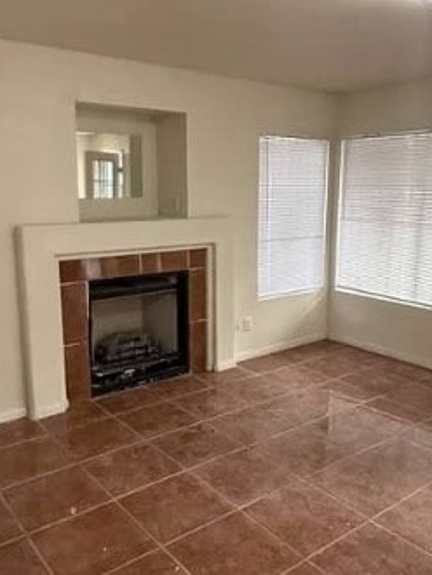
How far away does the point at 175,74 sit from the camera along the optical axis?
12.7ft

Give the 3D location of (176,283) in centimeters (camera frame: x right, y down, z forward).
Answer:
(-32, -4, 423)

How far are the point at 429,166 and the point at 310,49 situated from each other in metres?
1.58

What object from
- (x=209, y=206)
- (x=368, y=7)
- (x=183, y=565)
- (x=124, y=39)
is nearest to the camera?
(x=183, y=565)

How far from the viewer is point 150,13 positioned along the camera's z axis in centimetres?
265

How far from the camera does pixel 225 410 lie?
3661mm

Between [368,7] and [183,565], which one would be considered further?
[368,7]

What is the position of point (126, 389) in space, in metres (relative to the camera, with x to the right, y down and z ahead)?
(-0.68, 0.77, 3.98)

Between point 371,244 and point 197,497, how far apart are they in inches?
121

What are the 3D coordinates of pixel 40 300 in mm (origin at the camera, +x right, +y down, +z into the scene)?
(-1143, 81, 3420)

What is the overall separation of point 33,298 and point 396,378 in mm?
2865

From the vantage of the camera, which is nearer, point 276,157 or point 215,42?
point 215,42

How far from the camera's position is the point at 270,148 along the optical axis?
181 inches

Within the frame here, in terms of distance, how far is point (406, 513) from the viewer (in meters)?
2.53

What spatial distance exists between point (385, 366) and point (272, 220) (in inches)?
63.7

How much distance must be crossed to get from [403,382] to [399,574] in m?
2.24

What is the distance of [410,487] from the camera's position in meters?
2.74

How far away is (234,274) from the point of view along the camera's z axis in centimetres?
445

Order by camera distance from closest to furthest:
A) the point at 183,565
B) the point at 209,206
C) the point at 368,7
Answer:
1. the point at 183,565
2. the point at 368,7
3. the point at 209,206

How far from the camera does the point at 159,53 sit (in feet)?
11.3

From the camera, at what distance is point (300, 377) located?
4312mm

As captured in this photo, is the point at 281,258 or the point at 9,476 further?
the point at 281,258

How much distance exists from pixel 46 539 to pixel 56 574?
0.24 meters
